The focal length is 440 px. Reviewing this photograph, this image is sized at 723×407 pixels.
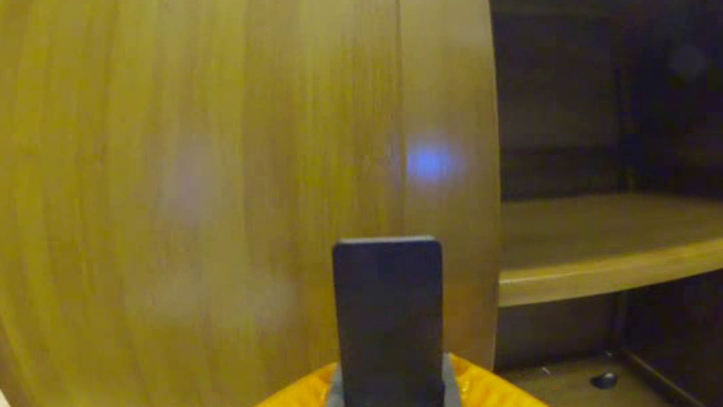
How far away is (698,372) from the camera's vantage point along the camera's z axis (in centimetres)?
31.3

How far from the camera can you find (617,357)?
465 millimetres

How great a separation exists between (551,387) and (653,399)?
130 millimetres

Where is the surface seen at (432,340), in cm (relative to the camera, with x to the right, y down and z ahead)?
(1.9, 4.2, 11.0)

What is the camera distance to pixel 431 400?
0.361 ft

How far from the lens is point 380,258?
108 millimetres

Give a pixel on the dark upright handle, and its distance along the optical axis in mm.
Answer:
(388,360), 110 mm

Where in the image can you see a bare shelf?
(655, 239)

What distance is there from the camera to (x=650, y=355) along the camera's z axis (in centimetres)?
40.4

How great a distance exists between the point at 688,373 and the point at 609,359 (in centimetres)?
14.5

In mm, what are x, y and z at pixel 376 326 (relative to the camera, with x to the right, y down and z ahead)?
(4, 37, 110)

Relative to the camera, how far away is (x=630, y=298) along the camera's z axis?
1.513 ft

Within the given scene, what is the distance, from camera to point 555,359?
500mm

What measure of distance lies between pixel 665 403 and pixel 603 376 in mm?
94

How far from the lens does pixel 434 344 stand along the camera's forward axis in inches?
4.34
